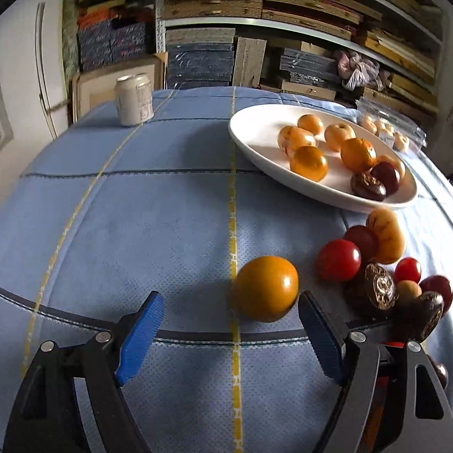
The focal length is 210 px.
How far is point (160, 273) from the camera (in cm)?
14.3
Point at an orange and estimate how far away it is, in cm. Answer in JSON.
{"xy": [266, 283], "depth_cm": 10.6}
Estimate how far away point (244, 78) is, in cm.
102.5
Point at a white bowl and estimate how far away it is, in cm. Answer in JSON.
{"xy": [255, 128], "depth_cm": 26.6}
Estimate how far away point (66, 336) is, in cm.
10.4
